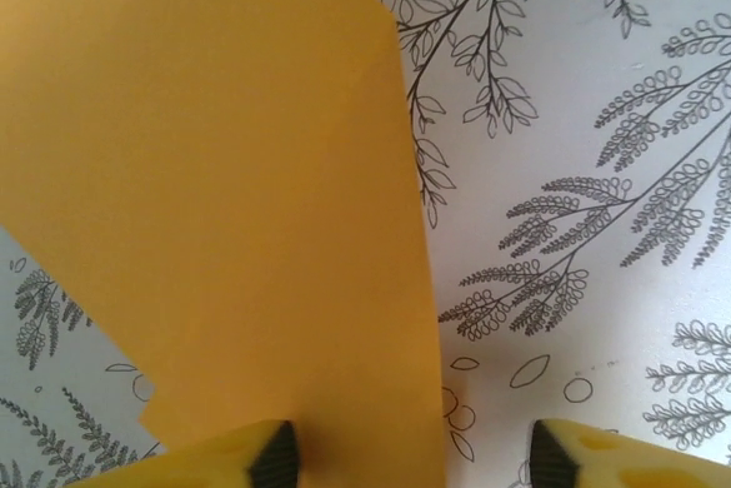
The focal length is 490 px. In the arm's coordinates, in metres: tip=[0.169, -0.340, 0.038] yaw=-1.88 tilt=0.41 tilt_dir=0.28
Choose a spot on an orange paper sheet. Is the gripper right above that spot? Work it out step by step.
Orange paper sheet: pixel (206, 162)
Going straight down, the gripper lands at: (435, 396)
Error right in the image ≈ -0.057 m
Error up in the image ≈ 0.057 m
Image right, in the arm's axes = (cos(yaw), sin(yaw)) = (cos(-1.88), sin(-1.88)) = (-0.304, -0.953)
Image up, in the arm's axes = (-sin(yaw), cos(yaw)) = (0.953, -0.304)
Move = error right · image right + error up · image up = -0.057 · (-0.304, -0.953) + 0.057 · (0.953, -0.304) = (0.072, 0.037) m
Goal = tip + move = (0.169, -0.340) + (0.072, 0.037) = (0.241, -0.303) m
Distance to move = √(0.072² + 0.037²) = 0.081 m
Lined up (within 0.02 m)? 0.081 ≥ 0.02, so no
